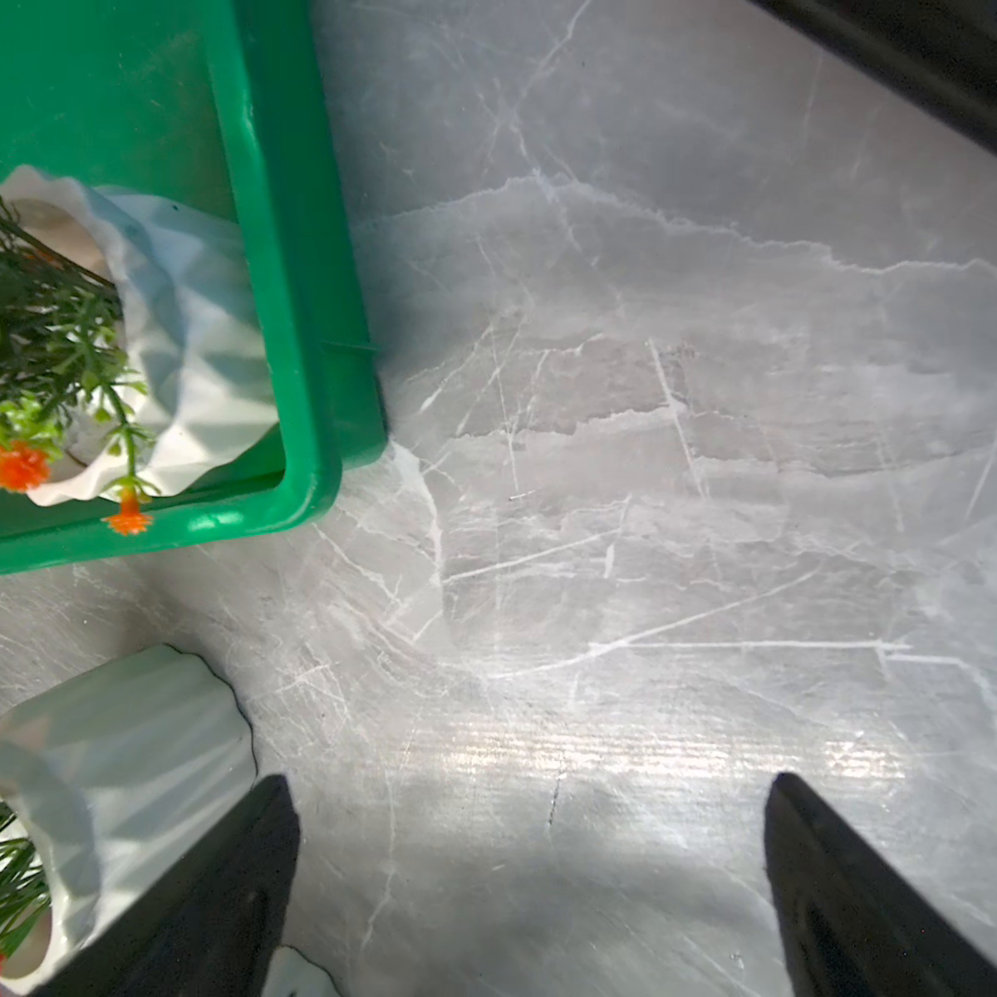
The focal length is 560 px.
If the robot shifts sideways to the camera's left, does it go away from or toward the ribbed white pot at (166, 251)? Return JSON. -> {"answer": "toward"}
From the viewpoint of someone looking out from the camera, is the ribbed white pot at (166, 251) on their right or left? Return JSON. -> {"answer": "left"}
